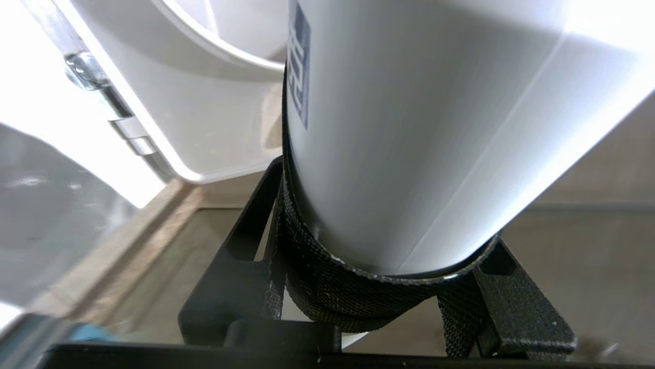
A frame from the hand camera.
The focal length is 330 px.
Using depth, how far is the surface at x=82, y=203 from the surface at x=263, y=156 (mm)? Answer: Approximately 179 millimeters.
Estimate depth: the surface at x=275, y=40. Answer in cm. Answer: Approximately 28 centimeters.
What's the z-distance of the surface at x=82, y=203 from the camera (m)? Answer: Approximately 0.31 meters.
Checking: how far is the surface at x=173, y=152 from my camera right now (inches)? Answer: Approximately 14 inches.
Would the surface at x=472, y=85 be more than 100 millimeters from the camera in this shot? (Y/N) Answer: N.
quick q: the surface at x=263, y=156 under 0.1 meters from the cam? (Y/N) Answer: N.
